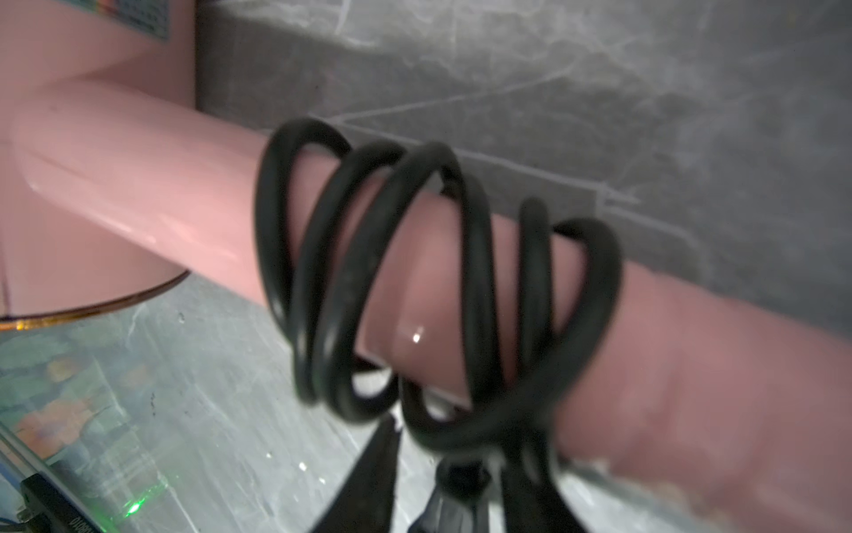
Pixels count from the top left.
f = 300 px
lens-to-pink hair dryer located at <93, 193> distance ... 0.07 metres.
required vertical gripper shift to the pink hair dryer located at <93, 193>, wrist frame ... 0.07 metres up.
the pink hair dryer located at <93, 193> L/R of the gripper ... Left.
